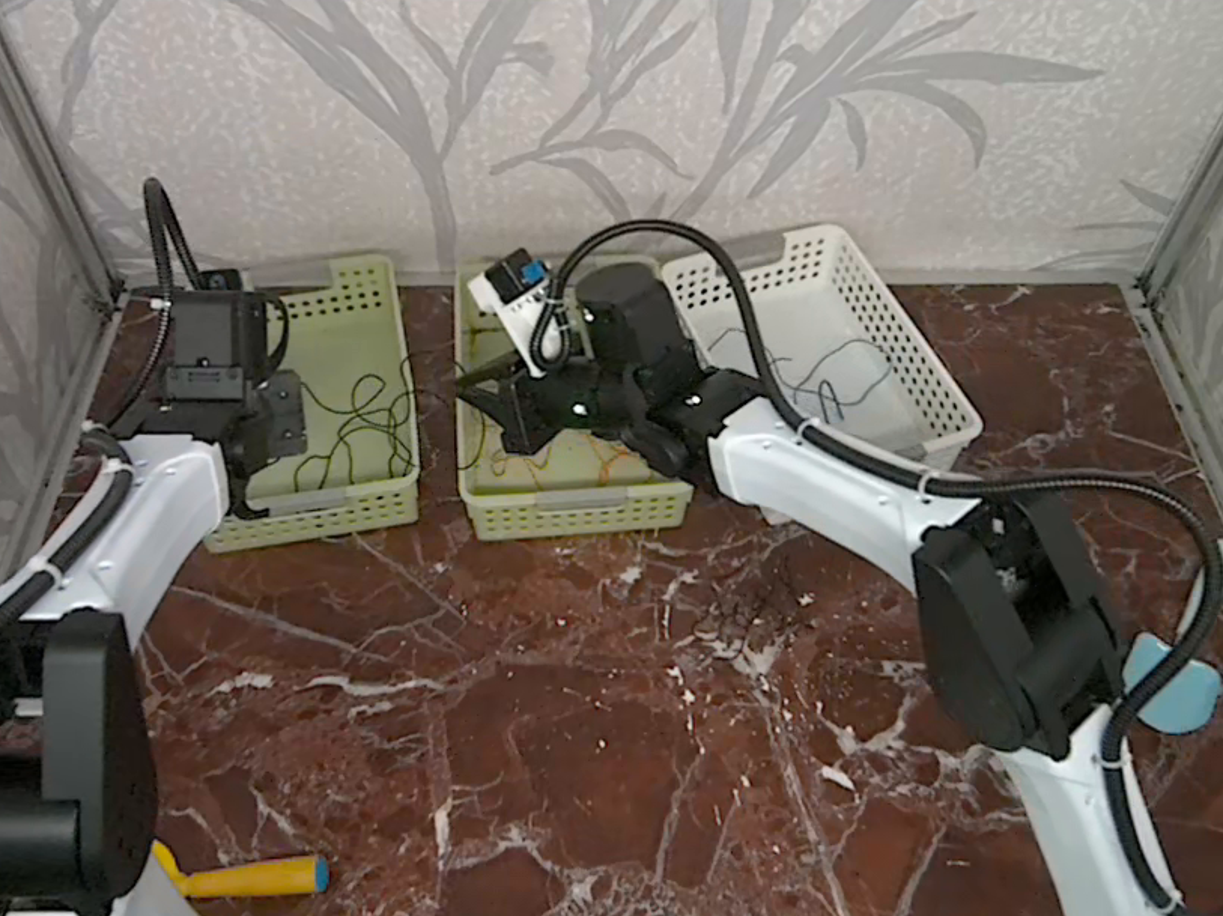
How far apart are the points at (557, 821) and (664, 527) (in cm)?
28.2
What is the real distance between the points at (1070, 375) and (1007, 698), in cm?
67.8
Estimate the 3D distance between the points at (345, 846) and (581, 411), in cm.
38.1
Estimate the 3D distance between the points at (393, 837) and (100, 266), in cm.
72.3
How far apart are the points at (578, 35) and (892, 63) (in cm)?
30.9
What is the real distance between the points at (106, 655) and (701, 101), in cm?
81.8
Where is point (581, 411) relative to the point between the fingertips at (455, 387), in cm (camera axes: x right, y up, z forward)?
10.6, -1.7, -9.4
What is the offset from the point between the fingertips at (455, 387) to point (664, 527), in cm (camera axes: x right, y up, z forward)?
18.2, -13.1, 10.3
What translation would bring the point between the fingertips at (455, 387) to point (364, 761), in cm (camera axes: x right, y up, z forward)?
-6.9, -30.2, -3.2
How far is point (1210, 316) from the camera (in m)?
1.201
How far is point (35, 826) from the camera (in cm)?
46.5
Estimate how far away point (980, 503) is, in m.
0.602
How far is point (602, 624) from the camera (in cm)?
97.0
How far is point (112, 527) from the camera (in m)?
0.559
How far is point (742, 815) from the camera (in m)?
0.868
